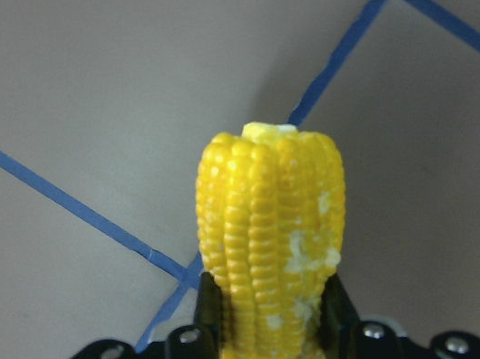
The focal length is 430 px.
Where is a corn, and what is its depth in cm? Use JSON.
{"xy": [270, 184], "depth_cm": 14.6}
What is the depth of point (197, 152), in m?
0.259
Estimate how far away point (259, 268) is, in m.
0.150
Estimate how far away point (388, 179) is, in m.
0.261
